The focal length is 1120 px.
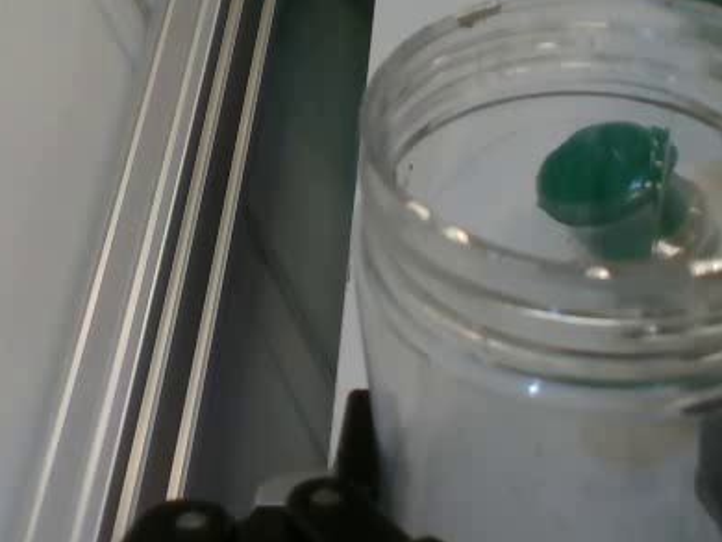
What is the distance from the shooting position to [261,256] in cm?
77.5

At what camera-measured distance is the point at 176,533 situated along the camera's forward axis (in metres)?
0.13

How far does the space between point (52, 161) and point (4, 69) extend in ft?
0.19

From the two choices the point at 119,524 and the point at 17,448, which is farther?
the point at 17,448

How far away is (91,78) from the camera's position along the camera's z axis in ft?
2.27

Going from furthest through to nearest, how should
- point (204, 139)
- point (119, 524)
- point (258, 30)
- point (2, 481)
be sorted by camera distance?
point (258, 30) > point (204, 139) > point (2, 481) > point (119, 524)

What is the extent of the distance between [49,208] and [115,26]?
15.9 cm

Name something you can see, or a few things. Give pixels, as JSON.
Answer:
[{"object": "jar wall", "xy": [600, 359]}]

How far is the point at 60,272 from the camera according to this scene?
2.024 feet

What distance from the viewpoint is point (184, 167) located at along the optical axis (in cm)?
60.9

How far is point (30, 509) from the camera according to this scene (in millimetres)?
526

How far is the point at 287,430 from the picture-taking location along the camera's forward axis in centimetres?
74.5

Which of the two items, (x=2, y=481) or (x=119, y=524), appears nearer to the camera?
(x=119, y=524)

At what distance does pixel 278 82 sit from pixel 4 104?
28.9 cm

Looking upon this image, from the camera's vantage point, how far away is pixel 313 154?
0.89m

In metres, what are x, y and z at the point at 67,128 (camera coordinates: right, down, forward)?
(-0.174, -0.085, 0.660)

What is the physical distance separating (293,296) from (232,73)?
18.9cm

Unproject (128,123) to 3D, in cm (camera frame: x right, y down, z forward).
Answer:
(-13.9, -8.9, 66.7)
